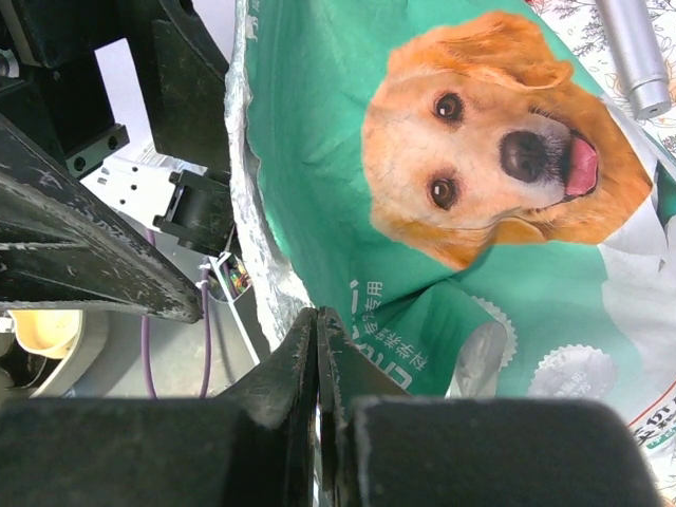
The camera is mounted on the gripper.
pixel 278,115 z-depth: 17 centimeters
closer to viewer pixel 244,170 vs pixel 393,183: pixel 244,170
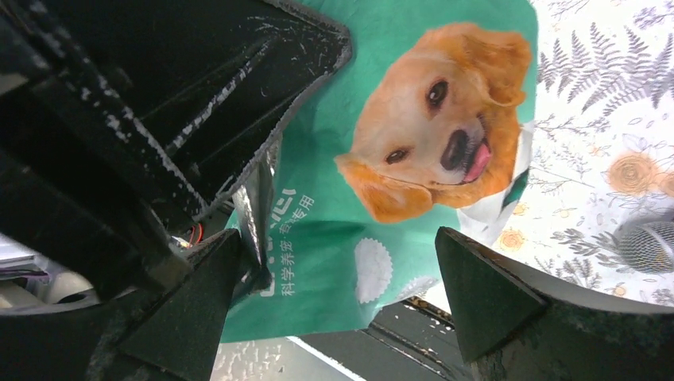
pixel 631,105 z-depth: 37 centimeters
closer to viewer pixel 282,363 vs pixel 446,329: pixel 446,329
